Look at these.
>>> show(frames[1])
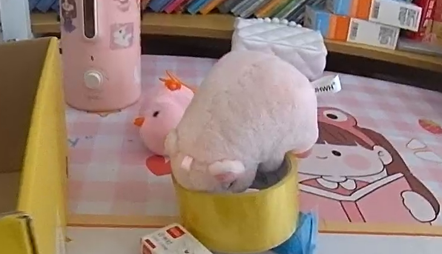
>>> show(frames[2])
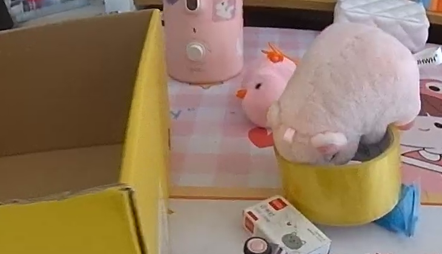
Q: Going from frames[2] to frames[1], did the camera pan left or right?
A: Right
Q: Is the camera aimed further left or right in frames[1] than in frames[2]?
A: Right
